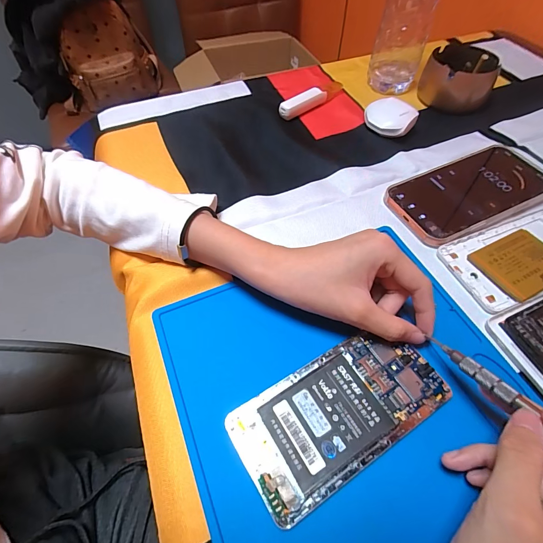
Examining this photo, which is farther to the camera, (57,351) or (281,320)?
(57,351)

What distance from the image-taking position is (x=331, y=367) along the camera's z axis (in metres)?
0.237

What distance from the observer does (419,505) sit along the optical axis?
0.634 ft

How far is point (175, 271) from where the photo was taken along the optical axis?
0.925 feet

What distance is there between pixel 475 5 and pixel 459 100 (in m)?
0.452

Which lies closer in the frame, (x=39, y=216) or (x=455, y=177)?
(x=39, y=216)

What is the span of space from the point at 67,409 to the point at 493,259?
1.706ft

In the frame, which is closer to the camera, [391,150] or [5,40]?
[391,150]

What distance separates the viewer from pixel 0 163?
25.3 centimetres

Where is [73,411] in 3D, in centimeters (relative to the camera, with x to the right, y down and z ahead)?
(-26.3, 18.6, 43.9)

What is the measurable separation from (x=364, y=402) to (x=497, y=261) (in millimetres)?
176

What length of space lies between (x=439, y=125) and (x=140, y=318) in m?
0.417

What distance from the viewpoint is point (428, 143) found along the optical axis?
0.395m

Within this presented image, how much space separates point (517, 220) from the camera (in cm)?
31.9

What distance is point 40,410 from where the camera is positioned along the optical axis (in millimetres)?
426

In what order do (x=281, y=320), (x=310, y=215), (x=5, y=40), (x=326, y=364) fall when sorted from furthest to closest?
(x=5, y=40) → (x=310, y=215) → (x=281, y=320) → (x=326, y=364)

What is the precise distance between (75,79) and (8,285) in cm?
77.9

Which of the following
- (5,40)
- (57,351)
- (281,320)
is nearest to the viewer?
(281,320)

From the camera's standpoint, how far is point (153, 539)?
33.0 cm

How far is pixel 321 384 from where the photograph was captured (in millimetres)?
230

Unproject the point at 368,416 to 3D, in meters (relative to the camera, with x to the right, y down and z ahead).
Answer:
(0.064, 0.096, 0.218)

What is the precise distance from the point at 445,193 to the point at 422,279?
0.499 ft

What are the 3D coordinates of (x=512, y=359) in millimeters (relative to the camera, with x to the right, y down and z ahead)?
(177, 64, 244)
